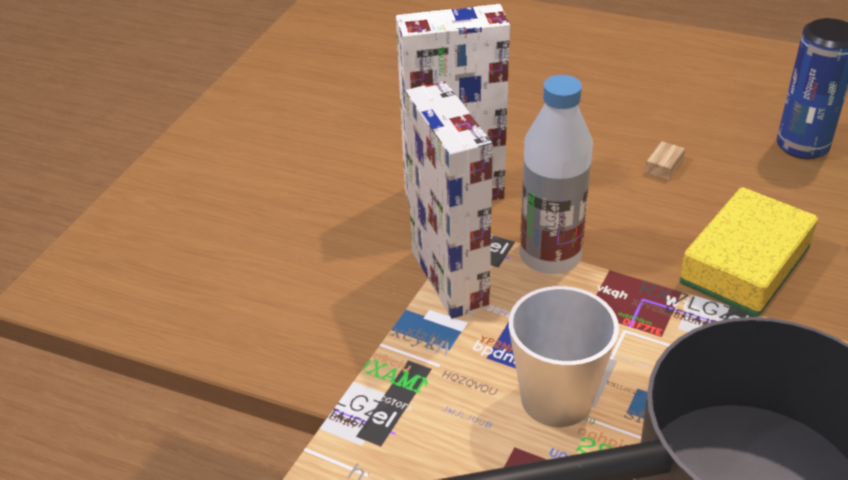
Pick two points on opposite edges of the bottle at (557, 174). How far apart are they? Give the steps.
Actual span ≈ 5.6 cm
Endpoints: (523, 172), (589, 176)
Apparent span = √((589 - 523)² + (176 - 172)²) = 66 px
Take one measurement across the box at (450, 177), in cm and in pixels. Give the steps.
Actual span ≈ 19.6 cm
Endpoints: (446, 83), (457, 316)
Apparent span = √((457 - 446)² + (316 - 83)²) = 233 px
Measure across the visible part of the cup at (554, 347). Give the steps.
Actual span ≈ 10.4 cm
Endpoints: (530, 416), (576, 288)
Apparent span = √((576 - 530)² + (416 - 288)²) = 136 px
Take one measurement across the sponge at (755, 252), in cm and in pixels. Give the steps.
Actual span ≈ 8.2 cm
Endpoints: (704, 230), (793, 269)
Apparent span = √((793 - 704)² + (269 - 230)²) = 97 px
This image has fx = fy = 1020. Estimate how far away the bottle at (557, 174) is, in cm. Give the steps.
Depth = focal length × actual span / apparent span = 1020 × 5.6 / 66 = 86.5 cm
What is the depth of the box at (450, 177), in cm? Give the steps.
Depth = focal length × actual span / apparent span = 1020 × 19.6 / 233 = 85.8 cm
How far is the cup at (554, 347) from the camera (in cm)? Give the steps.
Depth = focal length × actual span / apparent span = 1020 × 10.4 / 136 = 78.0 cm
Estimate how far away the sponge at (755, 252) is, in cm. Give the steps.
Depth = focal length × actual span / apparent span = 1020 × 8.2 / 97 = 86.2 cm
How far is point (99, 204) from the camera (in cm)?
100.4
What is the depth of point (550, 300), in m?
0.779
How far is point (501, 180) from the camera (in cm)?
97.7
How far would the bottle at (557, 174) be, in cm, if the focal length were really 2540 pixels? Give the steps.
Depth = focal length × actual span / apparent span = 2540 × 5.6 / 66 = 215.5 cm
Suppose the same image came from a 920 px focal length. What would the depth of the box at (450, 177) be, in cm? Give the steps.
Depth = focal length × actual span / apparent span = 920 × 19.6 / 233 = 77.4 cm
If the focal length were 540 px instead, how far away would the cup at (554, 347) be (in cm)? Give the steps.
Depth = focal length × actual span / apparent span = 540 × 10.4 / 136 = 41.3 cm
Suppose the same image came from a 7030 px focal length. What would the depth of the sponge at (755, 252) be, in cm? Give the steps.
Depth = focal length × actual span / apparent span = 7030 × 8.2 / 97 = 594.3 cm
